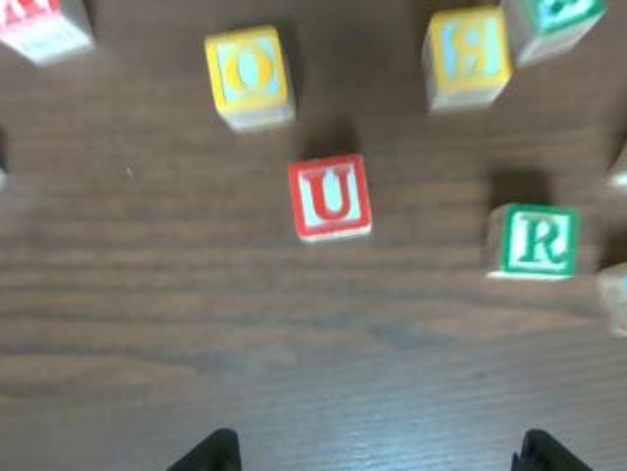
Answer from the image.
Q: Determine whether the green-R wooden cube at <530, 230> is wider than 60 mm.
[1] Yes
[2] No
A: [2]
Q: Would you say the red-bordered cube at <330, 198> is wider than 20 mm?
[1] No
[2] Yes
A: [2]
